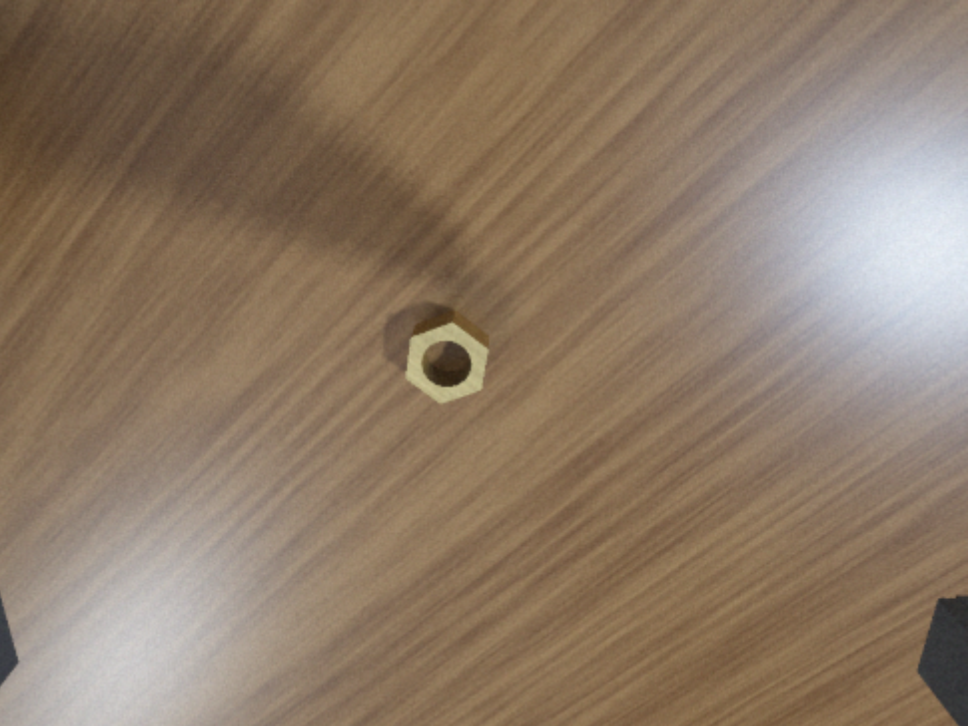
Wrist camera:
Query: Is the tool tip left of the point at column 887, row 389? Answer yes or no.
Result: yes
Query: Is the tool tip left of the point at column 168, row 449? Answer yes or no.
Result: no
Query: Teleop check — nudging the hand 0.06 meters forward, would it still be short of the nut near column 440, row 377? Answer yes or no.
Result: yes
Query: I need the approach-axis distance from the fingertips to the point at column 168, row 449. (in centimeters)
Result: about 9.1 centimeters
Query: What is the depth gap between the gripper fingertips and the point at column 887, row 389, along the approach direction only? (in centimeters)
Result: about 8.3 centimeters
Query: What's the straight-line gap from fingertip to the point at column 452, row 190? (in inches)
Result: about 3.7 inches
